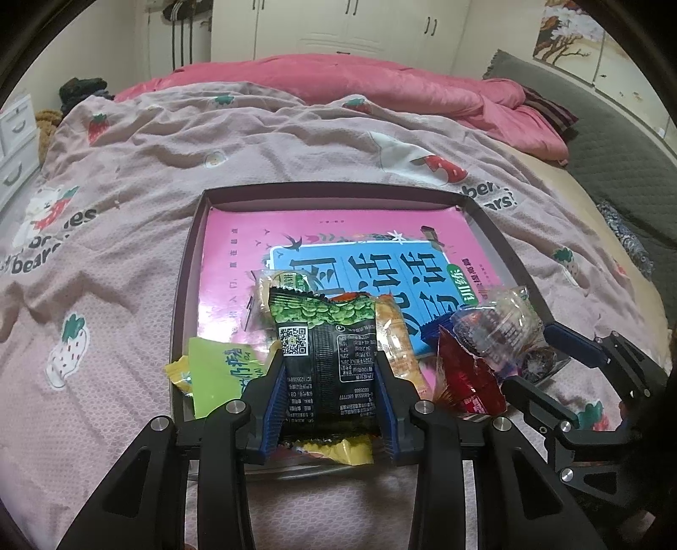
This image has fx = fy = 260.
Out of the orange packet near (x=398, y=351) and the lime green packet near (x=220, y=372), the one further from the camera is the orange packet.
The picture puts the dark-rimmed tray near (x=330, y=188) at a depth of 24.5cm.
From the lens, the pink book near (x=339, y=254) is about 22.3cm away.
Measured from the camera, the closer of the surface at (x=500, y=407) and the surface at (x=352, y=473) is the surface at (x=500, y=407).
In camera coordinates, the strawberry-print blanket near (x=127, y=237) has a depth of 18.6cm.
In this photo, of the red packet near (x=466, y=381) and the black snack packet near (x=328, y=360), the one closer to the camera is the red packet.
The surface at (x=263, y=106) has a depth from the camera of 39.0cm.
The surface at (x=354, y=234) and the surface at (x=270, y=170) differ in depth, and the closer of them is the surface at (x=354, y=234).
